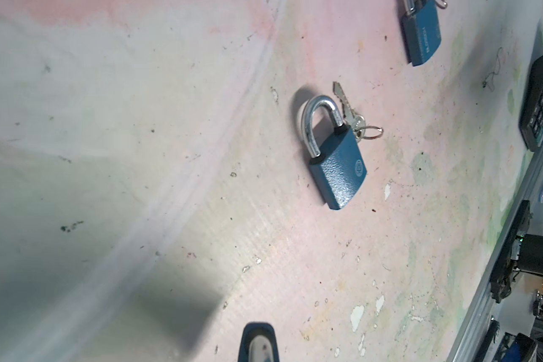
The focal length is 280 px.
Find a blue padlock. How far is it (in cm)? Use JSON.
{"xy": [336, 162], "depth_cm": 17.0}
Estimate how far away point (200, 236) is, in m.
0.14
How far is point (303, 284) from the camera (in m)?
0.19
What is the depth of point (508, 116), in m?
0.42
